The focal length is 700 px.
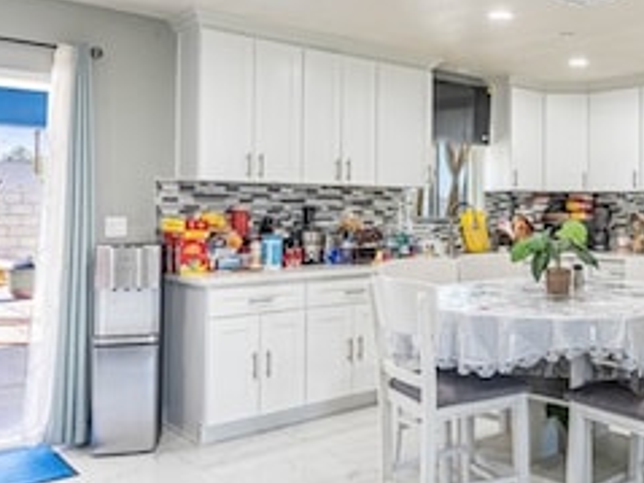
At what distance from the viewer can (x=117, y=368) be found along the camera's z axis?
4.07 meters

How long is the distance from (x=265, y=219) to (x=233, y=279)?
2.71 feet

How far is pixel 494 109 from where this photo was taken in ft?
18.7

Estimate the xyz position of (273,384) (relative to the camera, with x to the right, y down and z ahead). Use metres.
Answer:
(-0.23, 0.81, 4.28)

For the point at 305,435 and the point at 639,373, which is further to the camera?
the point at 305,435

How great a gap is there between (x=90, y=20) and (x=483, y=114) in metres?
2.99

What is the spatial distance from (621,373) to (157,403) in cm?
256

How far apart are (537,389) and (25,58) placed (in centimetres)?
316

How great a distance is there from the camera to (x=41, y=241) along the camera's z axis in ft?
13.7

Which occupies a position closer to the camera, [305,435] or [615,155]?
[305,435]

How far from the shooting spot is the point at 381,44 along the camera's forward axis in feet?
15.8

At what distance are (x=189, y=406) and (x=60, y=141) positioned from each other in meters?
1.61

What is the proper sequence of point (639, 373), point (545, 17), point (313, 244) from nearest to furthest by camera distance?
1. point (639, 373)
2. point (545, 17)
3. point (313, 244)

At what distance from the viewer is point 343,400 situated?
457cm

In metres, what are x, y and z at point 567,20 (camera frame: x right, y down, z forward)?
(1.47, -1.32, 3.93)

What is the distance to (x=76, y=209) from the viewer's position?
415cm

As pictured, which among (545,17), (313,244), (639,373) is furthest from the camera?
(313,244)

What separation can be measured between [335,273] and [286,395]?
771 mm

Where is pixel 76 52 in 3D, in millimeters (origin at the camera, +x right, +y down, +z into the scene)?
(-1279, -1045, 4128)

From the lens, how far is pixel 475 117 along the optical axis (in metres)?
5.63

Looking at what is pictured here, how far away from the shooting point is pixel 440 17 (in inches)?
159

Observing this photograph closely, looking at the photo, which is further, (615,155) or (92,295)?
(615,155)

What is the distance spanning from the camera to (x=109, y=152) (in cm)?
433
